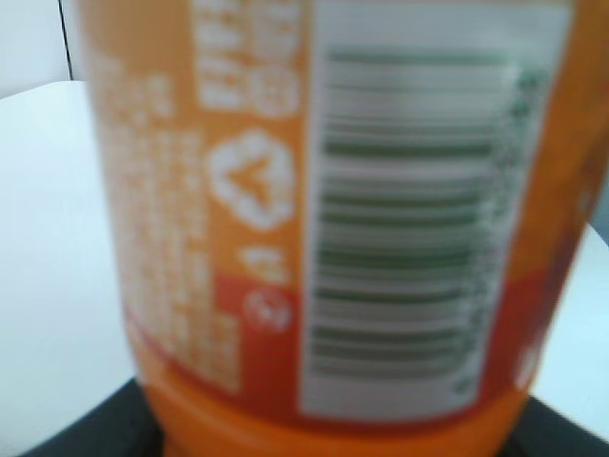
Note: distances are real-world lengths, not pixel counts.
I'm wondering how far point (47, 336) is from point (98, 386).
about 0.042 m
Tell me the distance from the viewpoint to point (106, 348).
about 0.208 m
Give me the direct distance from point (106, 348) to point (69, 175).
about 0.202 m
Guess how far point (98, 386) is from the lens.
about 0.190 m
